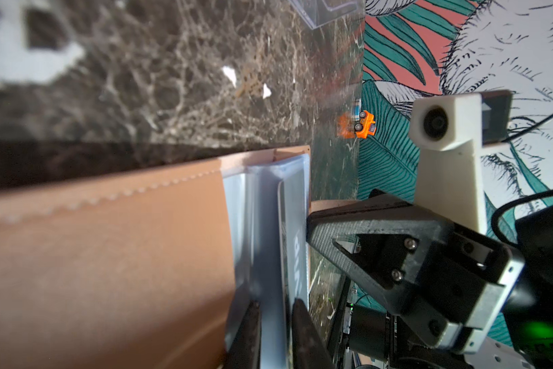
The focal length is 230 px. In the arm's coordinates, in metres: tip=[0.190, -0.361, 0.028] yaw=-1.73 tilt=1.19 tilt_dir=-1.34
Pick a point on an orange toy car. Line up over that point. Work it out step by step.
Orange toy car: pixel (365, 127)
Going straight down, the gripper lands at: (275, 311)
Offset right in the picture ~ 0.374 m
Offset up in the picture ~ 0.111 m
Picture right, in the arm's axes = (cos(yaw), sin(yaw)) = (cos(-1.73), sin(-1.73)) = (-0.159, -0.987)
Picture up, in the arm's axes = (-sin(yaw), cos(yaw)) = (0.987, -0.159)
Move = offset right * picture right + offset up * picture up = 0.374 * (-0.159, -0.987) + 0.111 * (0.987, -0.159) = (0.050, -0.387) m
Goal = tip + move = (0.190, -0.361) + (0.050, -0.387) = (0.240, -0.748) m
Distance to move = sqrt(0.050**2 + (-0.387)**2) = 0.390 m
Lined up already (within 0.02 m)? 0.390 >= 0.02, so no
